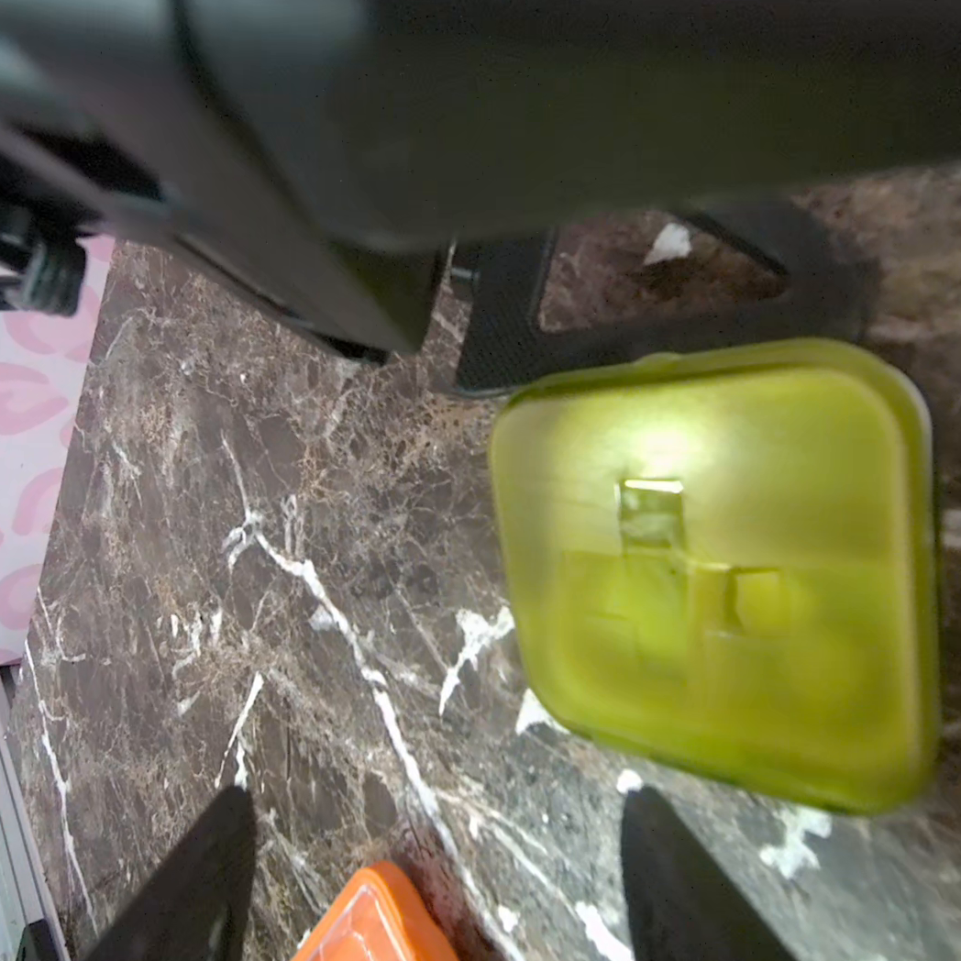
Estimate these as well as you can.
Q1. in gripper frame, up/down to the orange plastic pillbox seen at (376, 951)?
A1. 10.0 centimeters down

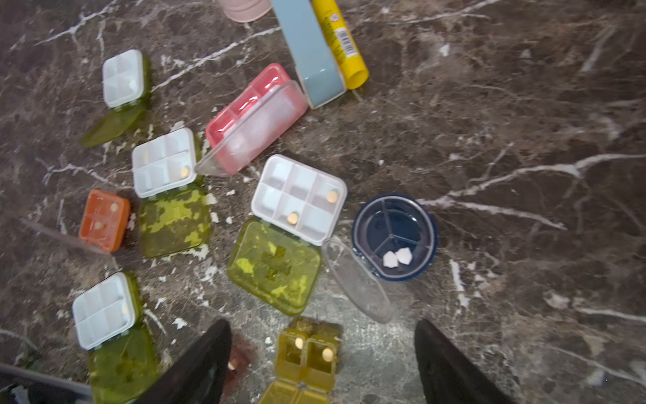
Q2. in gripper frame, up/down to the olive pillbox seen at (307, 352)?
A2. 12.6 centimeters down

